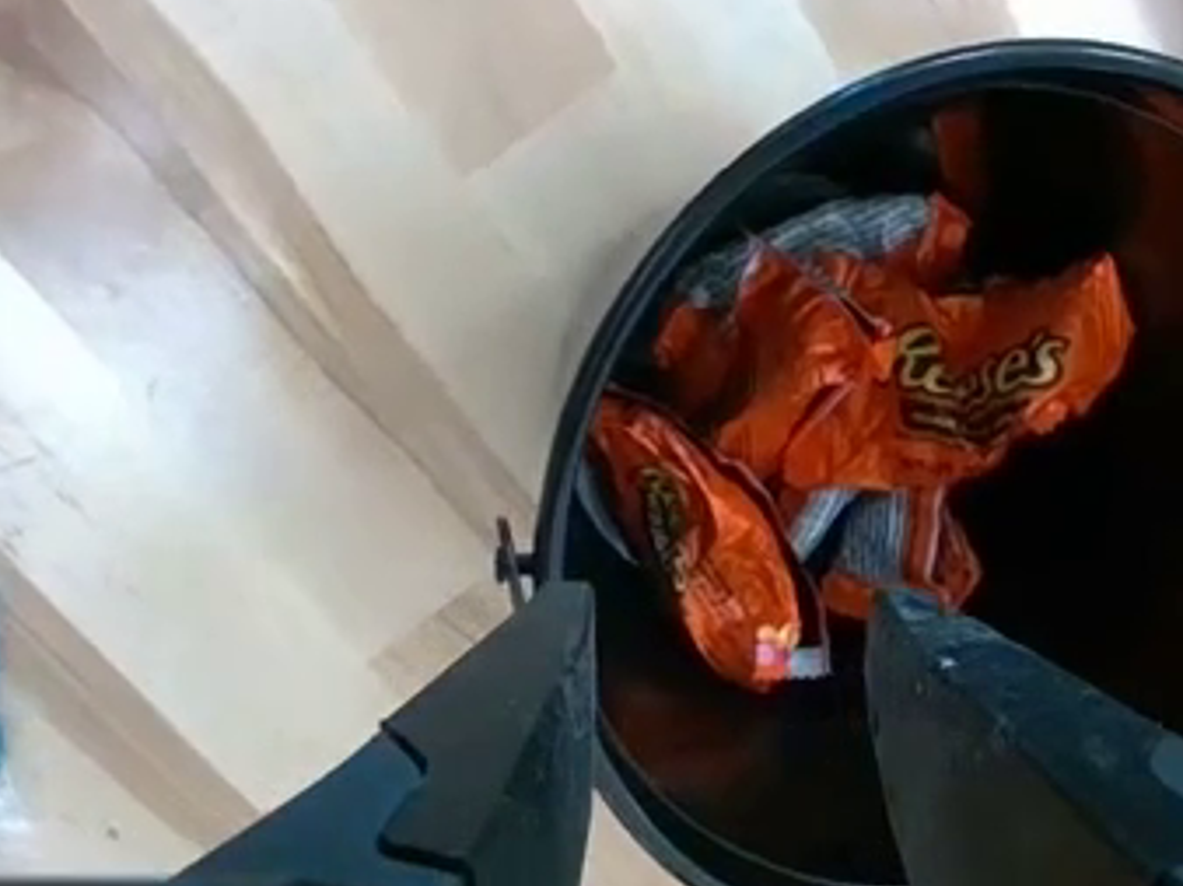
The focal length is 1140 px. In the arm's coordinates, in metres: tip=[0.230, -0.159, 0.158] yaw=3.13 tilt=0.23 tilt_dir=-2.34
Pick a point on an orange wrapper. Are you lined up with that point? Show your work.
Orange wrapper: pixel (694, 509)
Spot straight below the gripper: (600, 428)
Error right in the picture ≈ 0.019 m
Error up in the picture ≈ -0.017 m
Picture right, in the arm's axes = (cos(yaw), sin(yaw)) = (cos(3.13), sin(3.13)) = (-1.000, 0.012)
Picture up, in the arm's axes = (-sin(yaw), cos(yaw)) = (-0.012, -1.000)
Move = error right × picture right + error up × picture up = 0.019 × (-1.000, 0.012) + (-0.017) × (-0.012, -1.000) = (-0.019, 0.017) m
Target = tip + move = (0.230, -0.159) + (-0.019, 0.017) = (0.211, -0.142) m
Length of the move = √((-0.019)² + 0.017²) = 0.025 m
Lined up (within 0.02 m)? 0.025 ≥ 0.02, so no
